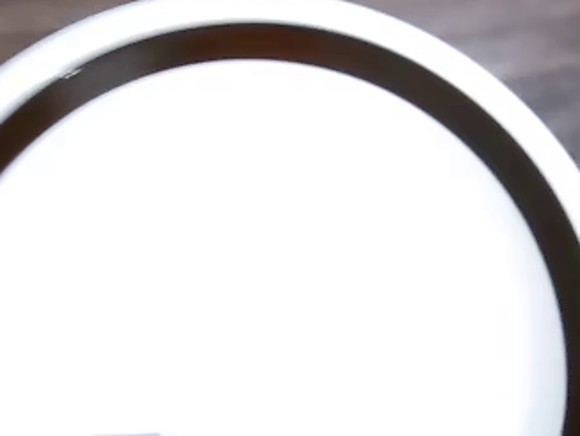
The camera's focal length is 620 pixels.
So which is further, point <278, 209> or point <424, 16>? point <424, 16>
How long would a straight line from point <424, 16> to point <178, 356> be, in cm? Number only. 12.7
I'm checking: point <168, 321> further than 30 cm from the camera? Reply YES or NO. NO.
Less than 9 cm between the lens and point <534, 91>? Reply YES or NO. NO.
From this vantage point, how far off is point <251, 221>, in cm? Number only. 16.5
